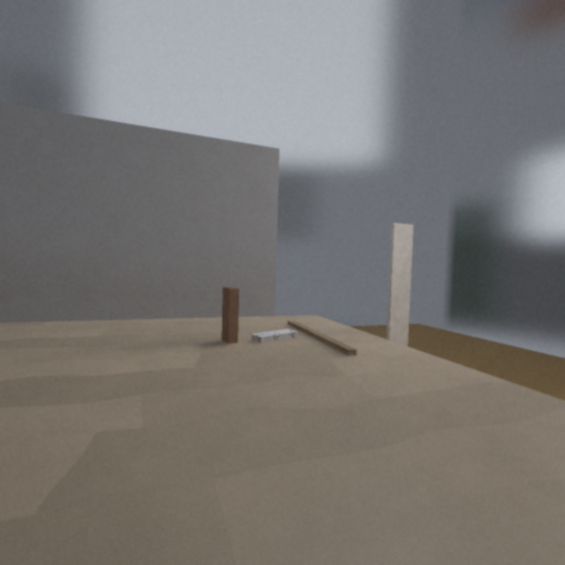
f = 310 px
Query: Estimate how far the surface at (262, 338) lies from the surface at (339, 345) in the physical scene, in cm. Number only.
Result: 10
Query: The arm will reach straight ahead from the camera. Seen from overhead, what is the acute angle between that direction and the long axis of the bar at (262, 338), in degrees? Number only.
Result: 49
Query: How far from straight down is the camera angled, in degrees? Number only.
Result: 87
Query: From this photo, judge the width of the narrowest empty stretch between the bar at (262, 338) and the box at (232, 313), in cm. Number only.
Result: 2
